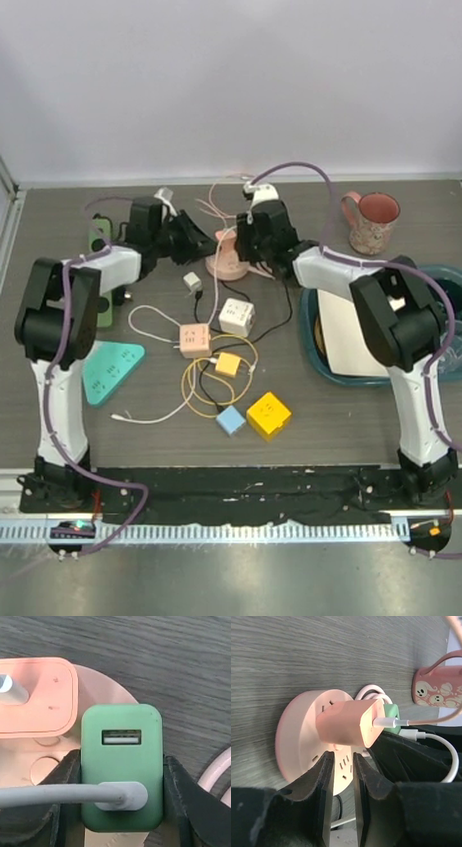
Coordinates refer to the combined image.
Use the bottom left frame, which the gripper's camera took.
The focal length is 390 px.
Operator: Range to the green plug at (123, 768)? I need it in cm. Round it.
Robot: 12 cm
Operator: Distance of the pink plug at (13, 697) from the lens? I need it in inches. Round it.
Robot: 5 in
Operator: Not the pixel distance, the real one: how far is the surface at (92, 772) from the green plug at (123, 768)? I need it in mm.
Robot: 9 mm
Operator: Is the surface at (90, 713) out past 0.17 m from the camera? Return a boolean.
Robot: false
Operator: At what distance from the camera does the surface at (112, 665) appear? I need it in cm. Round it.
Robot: 20 cm
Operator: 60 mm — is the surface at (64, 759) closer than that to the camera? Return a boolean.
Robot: false
